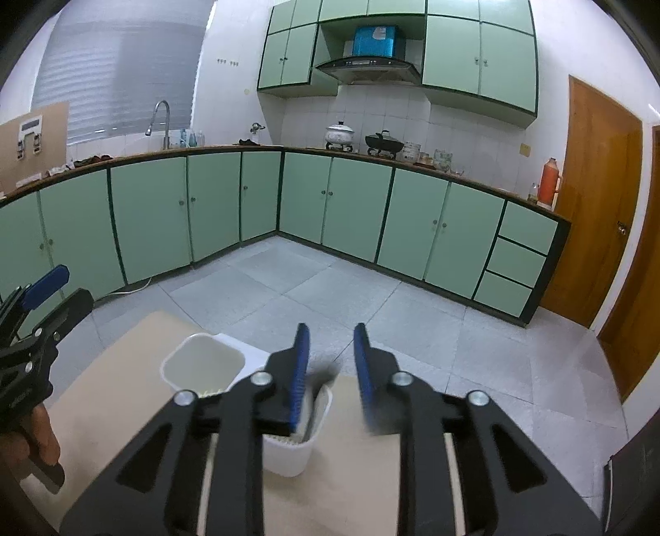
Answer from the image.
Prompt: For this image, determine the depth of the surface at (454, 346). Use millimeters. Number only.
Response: 1167

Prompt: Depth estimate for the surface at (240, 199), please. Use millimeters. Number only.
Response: 1703

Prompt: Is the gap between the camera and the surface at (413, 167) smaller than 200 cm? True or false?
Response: true

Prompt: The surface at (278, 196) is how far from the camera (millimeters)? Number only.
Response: 2045

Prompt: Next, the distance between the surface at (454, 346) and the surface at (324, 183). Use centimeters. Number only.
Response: 138.6

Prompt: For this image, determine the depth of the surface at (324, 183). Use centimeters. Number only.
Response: 178.8

